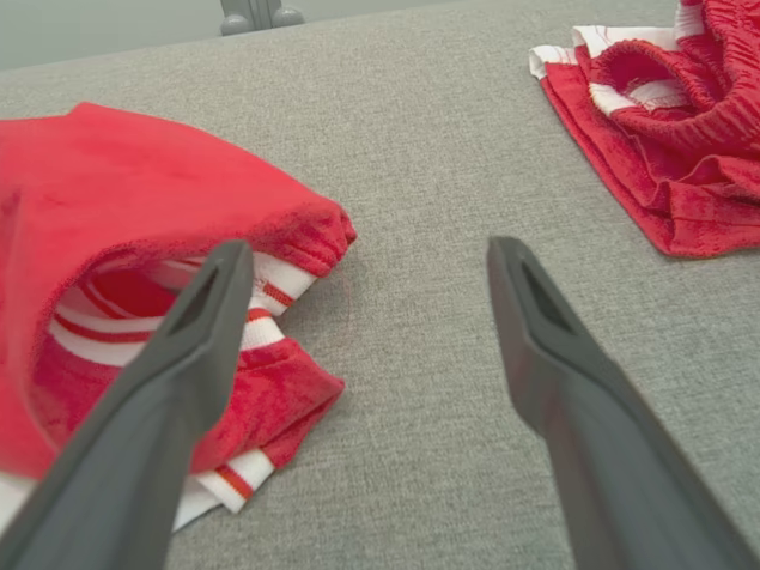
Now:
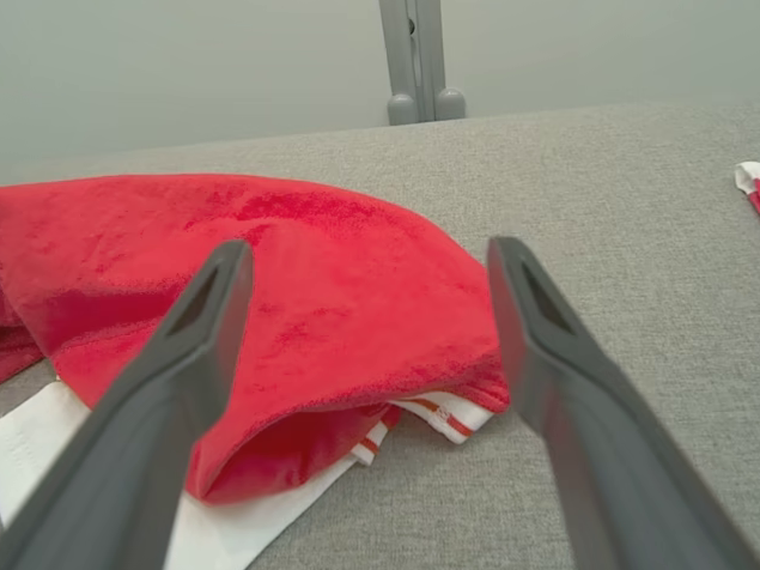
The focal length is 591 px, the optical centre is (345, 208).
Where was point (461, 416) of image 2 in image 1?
hidden
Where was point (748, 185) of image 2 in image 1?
[540, 70]
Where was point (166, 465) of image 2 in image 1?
on the gripper
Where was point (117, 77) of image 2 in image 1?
out of view
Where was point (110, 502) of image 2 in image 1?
on the gripper
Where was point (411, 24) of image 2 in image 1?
out of view
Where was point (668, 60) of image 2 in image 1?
out of view
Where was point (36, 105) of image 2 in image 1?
out of view
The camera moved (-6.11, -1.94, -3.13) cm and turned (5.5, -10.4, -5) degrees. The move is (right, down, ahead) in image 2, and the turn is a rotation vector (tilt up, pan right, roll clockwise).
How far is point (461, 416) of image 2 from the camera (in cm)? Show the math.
In image 1: hidden, so can't triangulate
Estimated depth ≈ 22.1 cm
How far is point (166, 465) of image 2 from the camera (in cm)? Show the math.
In image 1: it moves with the camera, so can't triangulate
Estimated depth ≈ 7.1 cm
